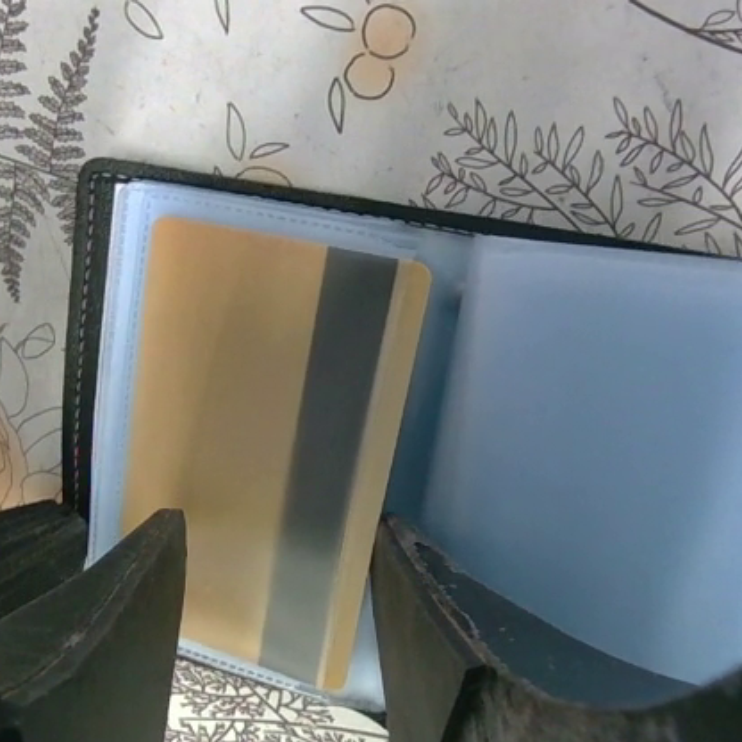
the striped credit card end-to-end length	8.5 cm
